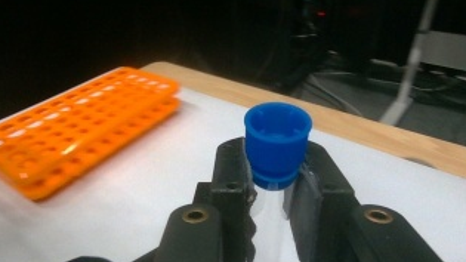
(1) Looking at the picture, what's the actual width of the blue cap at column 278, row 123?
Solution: Roughly 0.6 inches.
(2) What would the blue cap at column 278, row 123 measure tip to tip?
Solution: 0.9 inches or so.
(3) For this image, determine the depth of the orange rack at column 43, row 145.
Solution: The camera is 13.9 inches from the orange rack at column 43, row 145.
